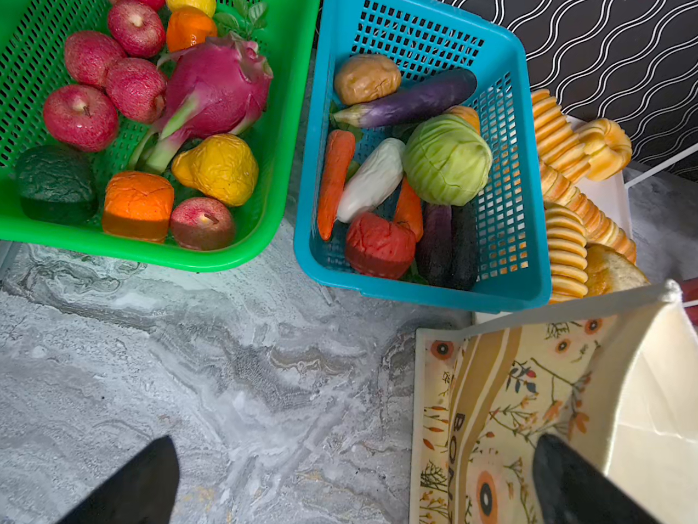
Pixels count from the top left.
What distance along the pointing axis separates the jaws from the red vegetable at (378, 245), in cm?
Roughly 27.4 cm.

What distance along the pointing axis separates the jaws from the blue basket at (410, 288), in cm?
Roughly 22.2 cm.

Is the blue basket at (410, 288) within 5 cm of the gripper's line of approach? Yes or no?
No.

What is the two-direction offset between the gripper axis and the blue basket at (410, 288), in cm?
Right: 5.1 cm; down: 9.2 cm.

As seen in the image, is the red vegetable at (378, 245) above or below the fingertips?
Above.

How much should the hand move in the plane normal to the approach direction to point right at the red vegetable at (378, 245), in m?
Right: 0.025 m; down: 0.077 m.

